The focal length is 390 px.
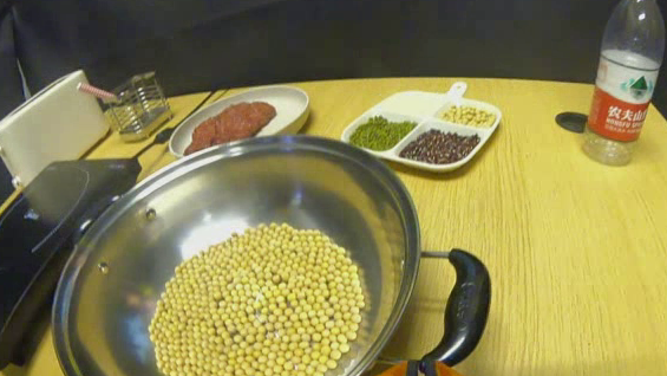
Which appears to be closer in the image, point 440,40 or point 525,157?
point 525,157

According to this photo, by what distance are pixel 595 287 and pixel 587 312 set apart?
26mm

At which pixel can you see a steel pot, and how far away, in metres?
[136,271], 0.297 metres

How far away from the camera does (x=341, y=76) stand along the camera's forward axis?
659 millimetres

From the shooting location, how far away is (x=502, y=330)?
8.39 inches

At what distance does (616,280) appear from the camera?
0.213 metres

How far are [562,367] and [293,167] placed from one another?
0.883 ft

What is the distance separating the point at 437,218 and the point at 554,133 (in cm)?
21.0

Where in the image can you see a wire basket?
[139,105]

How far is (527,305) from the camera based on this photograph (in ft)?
0.732

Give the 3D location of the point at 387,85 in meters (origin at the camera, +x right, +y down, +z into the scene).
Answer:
(0.083, -0.190, 0.595)

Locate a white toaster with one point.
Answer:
(48, 128)

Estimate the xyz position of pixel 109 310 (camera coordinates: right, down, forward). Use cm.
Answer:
(-19.1, 10.5, 25.7)

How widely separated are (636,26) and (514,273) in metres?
0.278

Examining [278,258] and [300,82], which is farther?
[300,82]

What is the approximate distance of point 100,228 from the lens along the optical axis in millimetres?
290

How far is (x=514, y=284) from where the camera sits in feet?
0.792

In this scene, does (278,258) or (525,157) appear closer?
(278,258)

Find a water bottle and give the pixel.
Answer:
[622, 76]

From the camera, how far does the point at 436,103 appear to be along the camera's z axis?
46.9 cm

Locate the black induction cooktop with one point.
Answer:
(19,259)

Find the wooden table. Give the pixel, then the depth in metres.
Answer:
[643, 308], 0.186 metres

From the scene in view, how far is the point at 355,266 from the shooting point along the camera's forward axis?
0.885 feet
